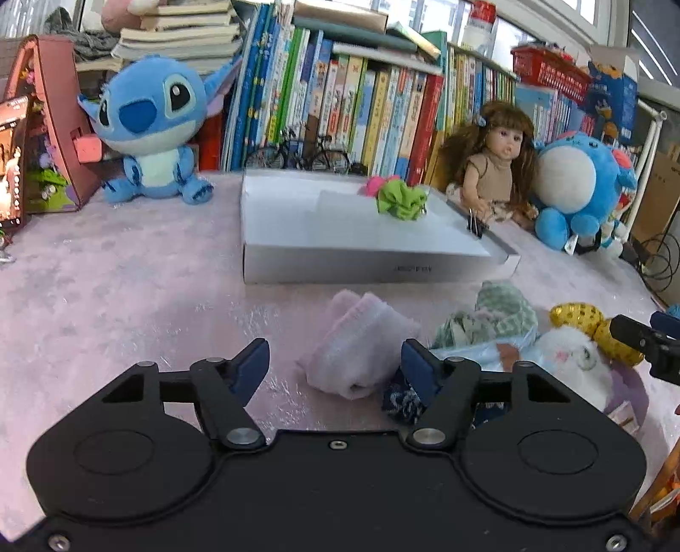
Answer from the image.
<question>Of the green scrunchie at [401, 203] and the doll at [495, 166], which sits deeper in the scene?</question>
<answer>The doll.</answer>
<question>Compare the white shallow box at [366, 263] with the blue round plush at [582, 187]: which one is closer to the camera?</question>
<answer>The white shallow box.</answer>
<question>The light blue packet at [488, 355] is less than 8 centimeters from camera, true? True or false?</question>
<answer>False.</answer>
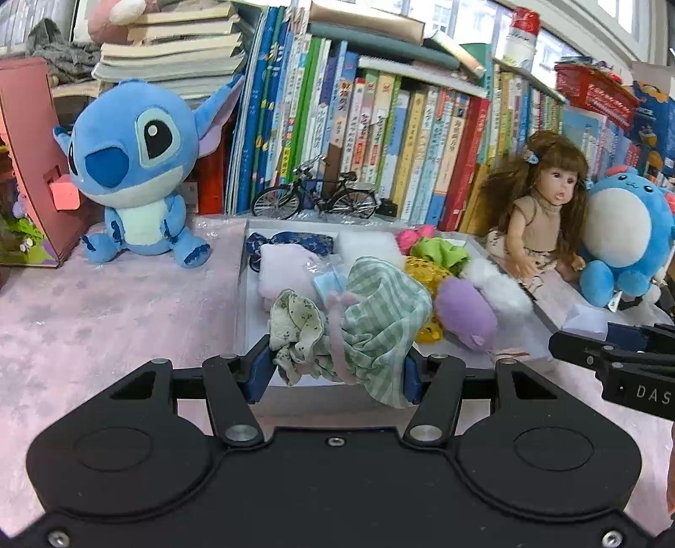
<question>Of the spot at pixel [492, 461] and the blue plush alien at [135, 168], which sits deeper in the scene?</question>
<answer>The blue plush alien at [135, 168].</answer>
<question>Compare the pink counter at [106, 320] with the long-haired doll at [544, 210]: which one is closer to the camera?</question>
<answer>The pink counter.</answer>
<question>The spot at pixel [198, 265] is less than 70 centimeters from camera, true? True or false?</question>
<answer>True.</answer>
